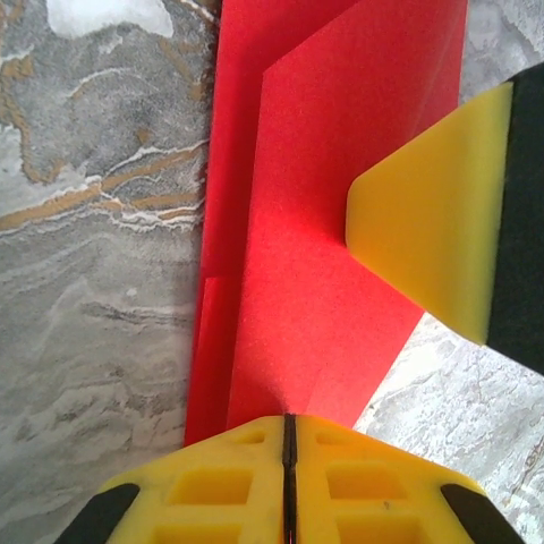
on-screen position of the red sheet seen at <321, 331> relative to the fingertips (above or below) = above
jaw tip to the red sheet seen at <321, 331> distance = 28 millimetres
